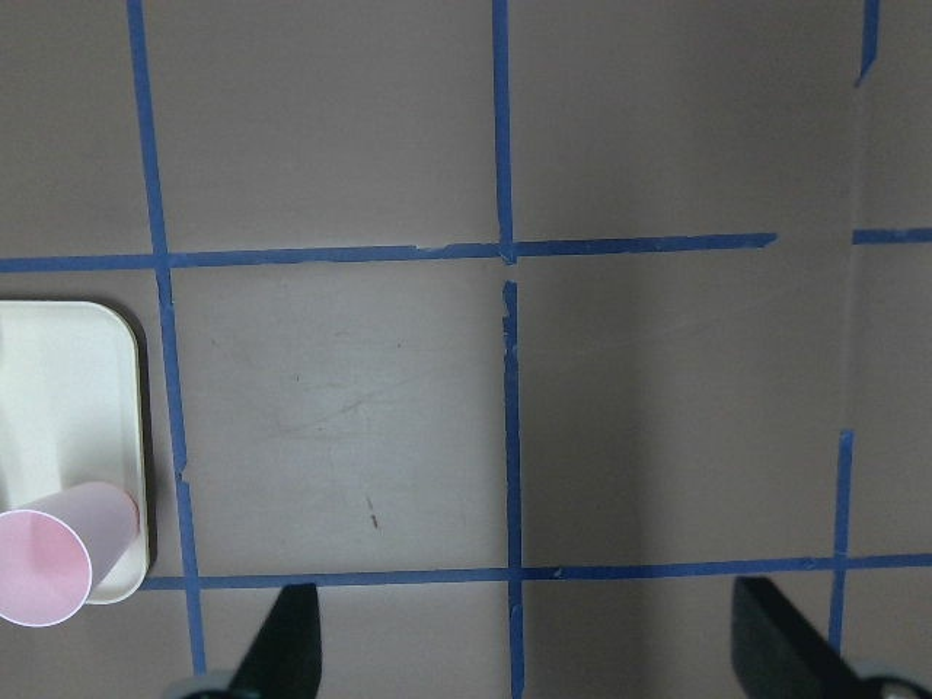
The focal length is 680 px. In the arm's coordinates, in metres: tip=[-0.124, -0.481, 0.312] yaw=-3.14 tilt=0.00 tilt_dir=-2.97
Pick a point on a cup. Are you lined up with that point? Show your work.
Cup: at (44, 542)
Where the gripper would land: (489, 381)
Error right in the image ≈ -0.310 m
Error up in the image ≈ -0.101 m
Image right, in the arm's axes = (cos(yaw), sin(yaw)) = (cos(-3.14), sin(-3.14)) = (-1.000, -0.002)
Image up, in the arm's axes = (-sin(yaw), cos(yaw)) = (0.002, -1.000)
Move = error right · image right + error up · image up = -0.310 · (-1.000, -0.002) + (-0.101) · (0.002, -1.000) = (0.310, 0.102) m
New position = tip + move = (-0.124, -0.481) + (0.310, 0.102) = (0.186, -0.379) m
Distance to move = √(0.310² + 0.102²) = 0.326 m
Lined up (within 0.02 m)? 0.326 ≥ 0.02, so no
